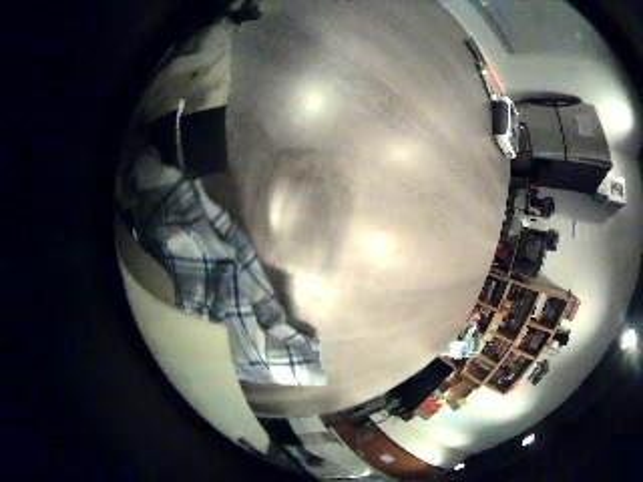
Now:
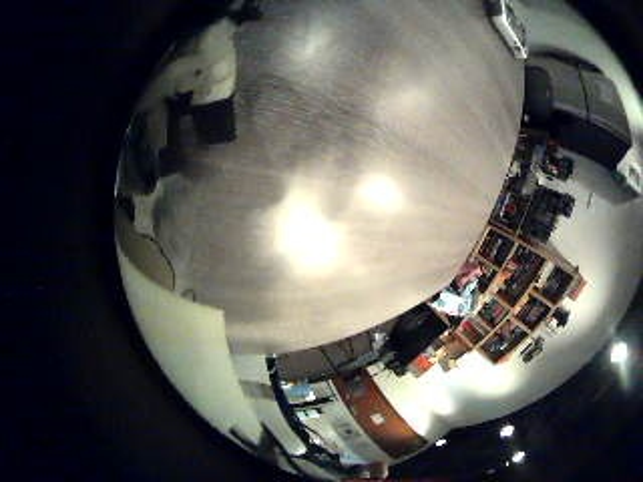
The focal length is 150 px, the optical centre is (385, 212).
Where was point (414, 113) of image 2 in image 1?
[447, 272]
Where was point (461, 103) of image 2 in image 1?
[469, 245]
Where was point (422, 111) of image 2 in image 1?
[450, 268]
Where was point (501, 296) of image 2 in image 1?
[501, 332]
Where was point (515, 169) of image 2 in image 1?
[501, 216]
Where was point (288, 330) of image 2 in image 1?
[363, 391]
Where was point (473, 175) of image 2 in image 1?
[472, 276]
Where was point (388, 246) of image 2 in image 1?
[427, 334]
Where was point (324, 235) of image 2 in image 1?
[402, 342]
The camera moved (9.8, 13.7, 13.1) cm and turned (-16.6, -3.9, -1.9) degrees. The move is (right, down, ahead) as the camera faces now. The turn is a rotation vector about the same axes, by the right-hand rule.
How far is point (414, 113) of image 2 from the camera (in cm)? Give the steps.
In image 1: (447, 272)
Lens distortion: too large to triangulate
Depth by eye ≈ 13.3 cm
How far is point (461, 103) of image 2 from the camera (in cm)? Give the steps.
In image 1: (469, 245)
Lens distortion: too large to triangulate
Depth by eye ≈ 15.9 cm
